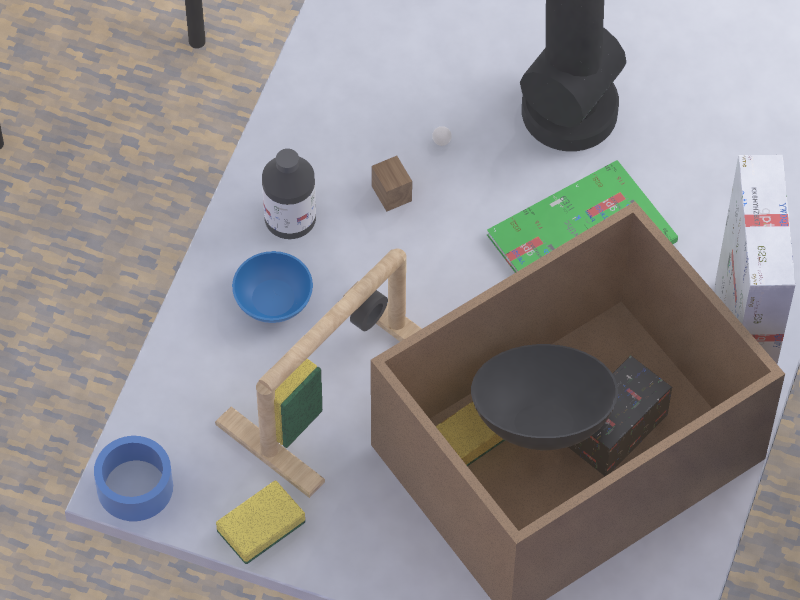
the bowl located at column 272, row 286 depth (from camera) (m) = 3.92
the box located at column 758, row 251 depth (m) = 3.60
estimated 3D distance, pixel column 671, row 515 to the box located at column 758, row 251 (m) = 0.37
